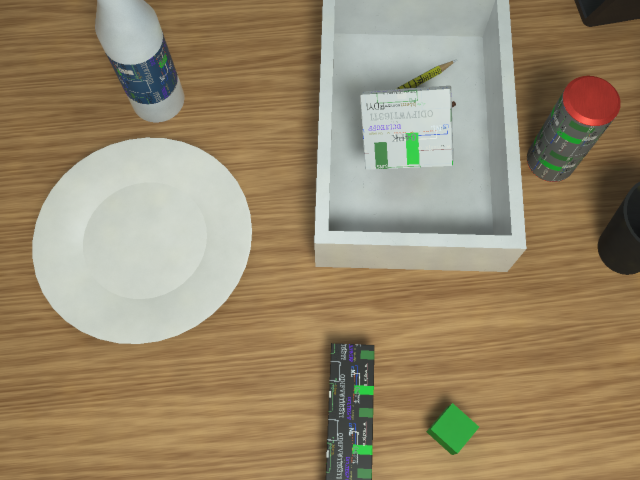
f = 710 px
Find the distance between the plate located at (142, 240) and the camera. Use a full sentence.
The depth of the plate located at (142, 240) is 29.5 inches.
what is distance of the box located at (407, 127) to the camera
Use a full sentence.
The scene depth at the box located at (407, 127) is 26.7 inches.
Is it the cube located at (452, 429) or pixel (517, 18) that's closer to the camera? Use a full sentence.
Between the cube located at (452, 429) and pixel (517, 18), the lens is nearest to the cube located at (452, 429).
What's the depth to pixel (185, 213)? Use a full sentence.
Pixel (185, 213) has a depth from the camera of 29.9 inches.
